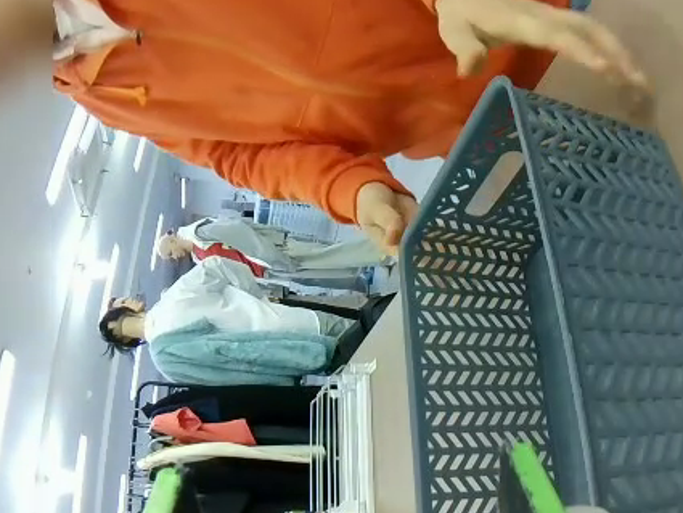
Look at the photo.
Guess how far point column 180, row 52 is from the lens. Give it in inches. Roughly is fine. 25
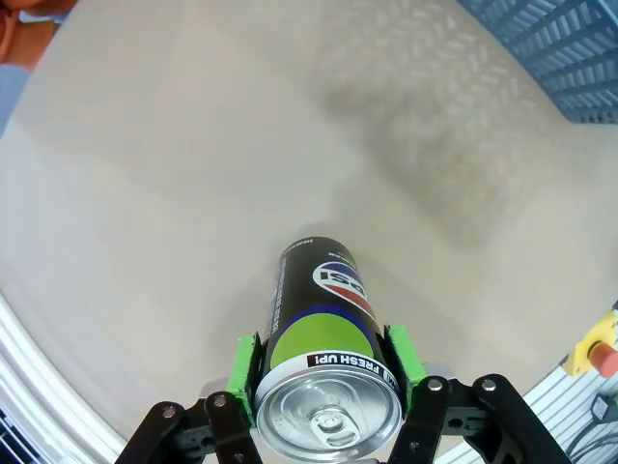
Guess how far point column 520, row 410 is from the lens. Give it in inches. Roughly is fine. 3
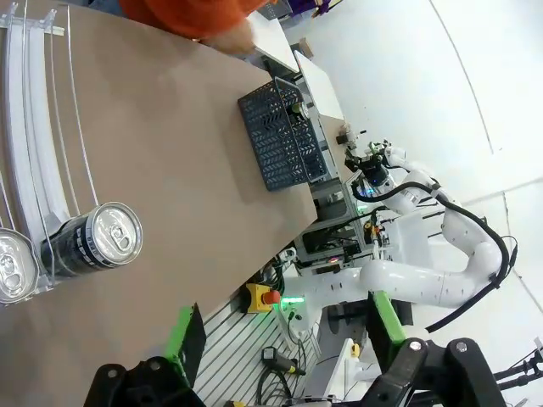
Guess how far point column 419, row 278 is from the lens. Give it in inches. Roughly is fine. 31
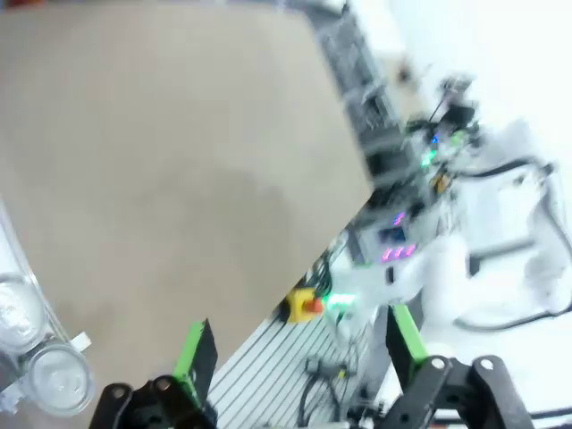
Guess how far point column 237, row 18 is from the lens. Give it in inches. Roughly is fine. 24
